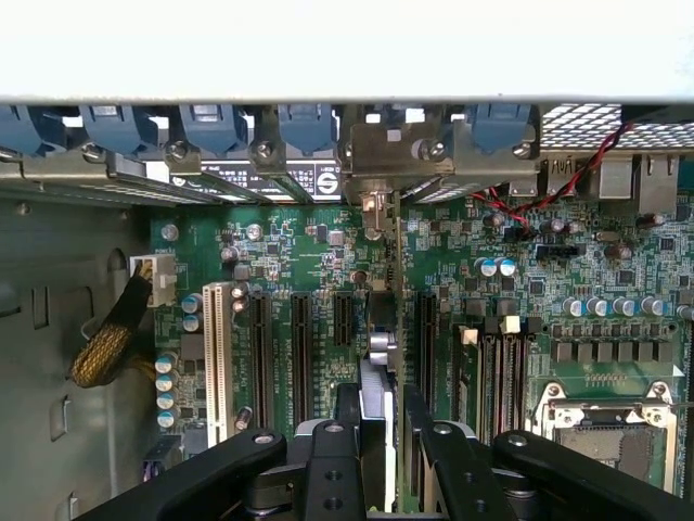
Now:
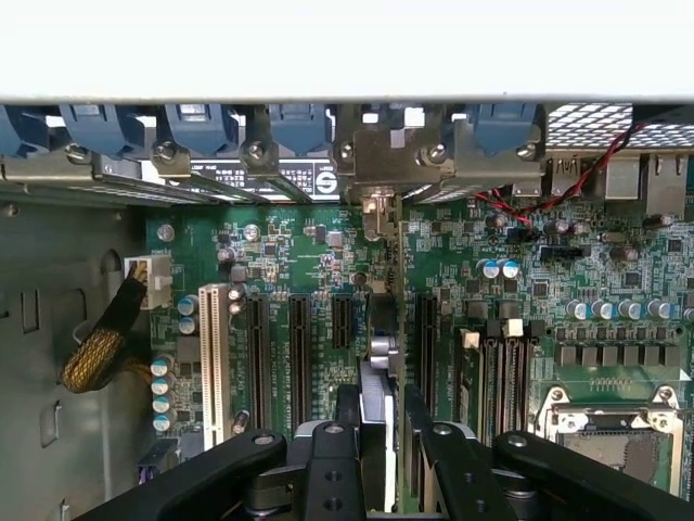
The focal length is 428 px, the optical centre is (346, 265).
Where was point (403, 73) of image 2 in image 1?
[407, 75]
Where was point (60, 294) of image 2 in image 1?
[68, 291]
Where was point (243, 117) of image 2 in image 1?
[252, 118]
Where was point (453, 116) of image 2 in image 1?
[452, 117]
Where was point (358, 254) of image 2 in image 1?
[358, 253]
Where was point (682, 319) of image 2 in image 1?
[675, 316]
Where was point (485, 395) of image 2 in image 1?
[483, 391]
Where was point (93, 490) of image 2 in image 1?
[101, 482]
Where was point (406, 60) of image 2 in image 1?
[409, 64]
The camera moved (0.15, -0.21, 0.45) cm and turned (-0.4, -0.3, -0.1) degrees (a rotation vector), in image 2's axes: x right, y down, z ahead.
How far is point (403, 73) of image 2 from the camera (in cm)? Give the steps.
Same point in image 1: (407, 75)
Lens distortion: small
Corrected for the turn = (407, 75) rotated by (0.4, 0.3, 0.1) degrees = (410, 71)
Parallax in x = 410 - 403 = 7 px, too small to triangulate
Depth: about 5.4 cm
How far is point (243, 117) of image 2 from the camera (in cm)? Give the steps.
Same point in image 1: (252, 118)
Lens distortion: small
Corrected for the turn = (252, 118) rotated by (0.4, 0.3, 0.1) degrees = (254, 115)
Parallax in x = 254 - 243 = 11 px
Pixels from centre = 254 - 346 = -92 px
Depth = (focal length * move right - pixels from centre * move ahead) / parallax = (428 * 0.15 - (-92) * 0.45) / 11 = (64.2 - (-41.4)) / 11 = 105.6 / 11 = 9.6 cm
